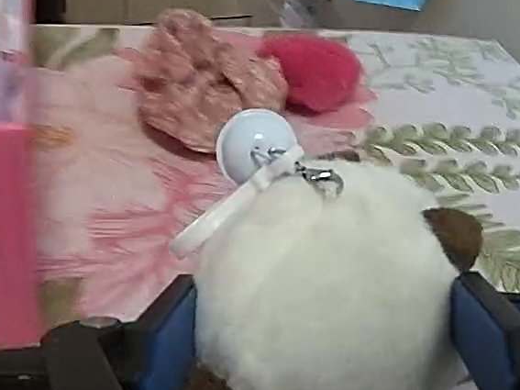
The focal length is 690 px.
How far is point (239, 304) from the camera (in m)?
0.142
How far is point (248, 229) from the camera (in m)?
0.155
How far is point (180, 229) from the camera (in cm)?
31.3
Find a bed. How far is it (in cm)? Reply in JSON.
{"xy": [501, 153], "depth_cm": 42.6}
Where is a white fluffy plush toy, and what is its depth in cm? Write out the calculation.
Pixel: (326, 300)
Edge pixels: (194, 273), (448, 300)
Apparent size = sqrt((448 - 194)^2 + (300 - 273)^2) = 255 px
Physical size ≈ 5.8 cm
Depth = focal length * physical size / apparent size = 690 * 5.8 / 255 = 15.7 cm
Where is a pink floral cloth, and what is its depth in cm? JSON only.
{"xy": [206, 86], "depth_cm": 36.3}
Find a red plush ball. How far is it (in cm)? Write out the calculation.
Pixel: (315, 72)
Edge pixels: (297, 32), (336, 110)
Apparent size = sqrt((336 - 297)^2 + (110 - 32)^2) = 87 px
Physical size ≈ 5.4 cm
Depth = focal length * physical size / apparent size = 690 * 5.4 / 87 = 42.8 cm
